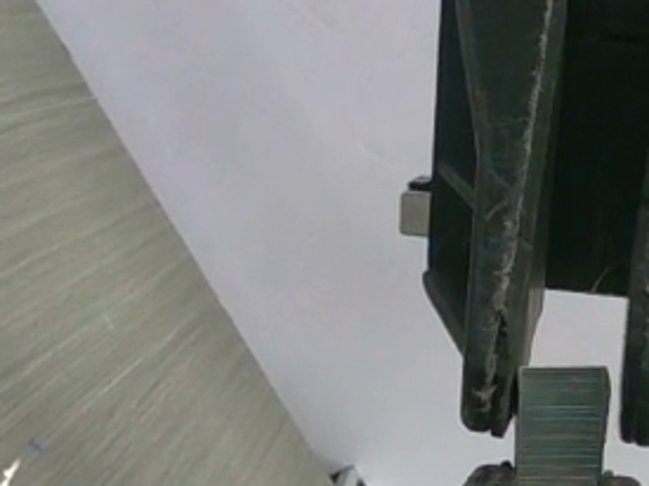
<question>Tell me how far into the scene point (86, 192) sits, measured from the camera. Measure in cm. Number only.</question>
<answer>62.4</answer>
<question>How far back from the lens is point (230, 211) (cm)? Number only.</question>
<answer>71.5</answer>
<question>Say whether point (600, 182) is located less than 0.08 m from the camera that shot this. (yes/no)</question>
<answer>no</answer>
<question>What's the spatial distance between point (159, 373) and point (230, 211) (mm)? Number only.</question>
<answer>159</answer>
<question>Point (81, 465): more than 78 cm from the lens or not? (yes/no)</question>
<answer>no</answer>
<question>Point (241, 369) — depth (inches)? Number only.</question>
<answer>27.1</answer>
